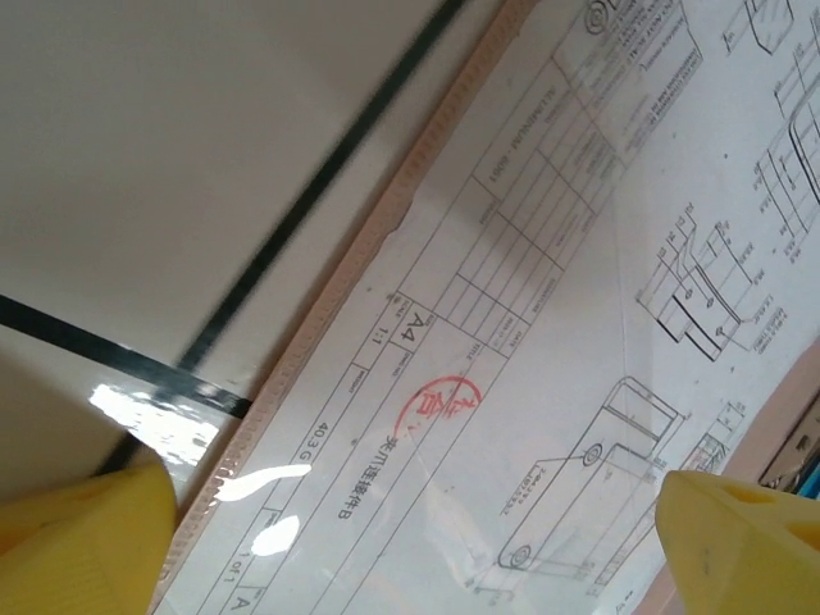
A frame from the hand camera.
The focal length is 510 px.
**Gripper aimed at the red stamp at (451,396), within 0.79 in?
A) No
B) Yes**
B) Yes

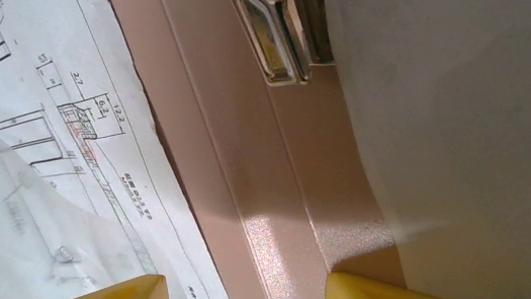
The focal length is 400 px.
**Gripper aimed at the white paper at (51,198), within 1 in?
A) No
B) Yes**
A) No

